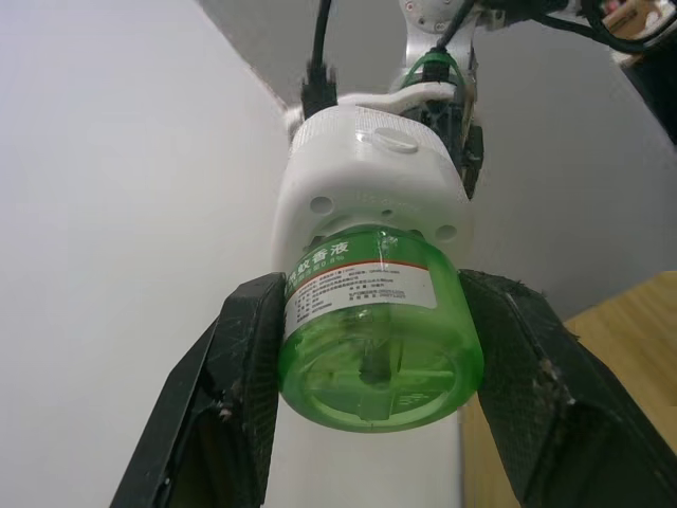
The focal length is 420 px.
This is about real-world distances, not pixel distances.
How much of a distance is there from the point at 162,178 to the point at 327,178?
0.284 meters

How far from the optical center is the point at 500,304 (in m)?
0.074

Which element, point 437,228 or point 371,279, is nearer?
point 371,279

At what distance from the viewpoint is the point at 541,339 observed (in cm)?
6.5

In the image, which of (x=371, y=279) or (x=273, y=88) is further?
(x=273, y=88)

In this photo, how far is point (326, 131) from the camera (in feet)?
0.348

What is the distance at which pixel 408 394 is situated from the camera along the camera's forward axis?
0.083 m

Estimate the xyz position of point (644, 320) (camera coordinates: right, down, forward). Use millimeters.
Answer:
(310, 69, 420)

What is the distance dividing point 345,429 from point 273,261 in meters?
0.044

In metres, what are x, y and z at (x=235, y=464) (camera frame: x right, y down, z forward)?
(-0.016, 0.032, 0.063)

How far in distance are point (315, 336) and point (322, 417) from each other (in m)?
0.024

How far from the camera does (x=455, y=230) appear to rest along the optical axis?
100 millimetres

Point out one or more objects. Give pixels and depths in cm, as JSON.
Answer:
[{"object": "green liquid bottle", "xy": [377, 340], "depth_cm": 7.3}]

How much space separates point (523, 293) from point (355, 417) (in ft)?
0.139

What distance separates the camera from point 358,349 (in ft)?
0.243

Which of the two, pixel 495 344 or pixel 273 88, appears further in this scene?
pixel 273 88

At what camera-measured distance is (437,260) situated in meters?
0.085

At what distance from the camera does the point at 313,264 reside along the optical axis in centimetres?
8.4
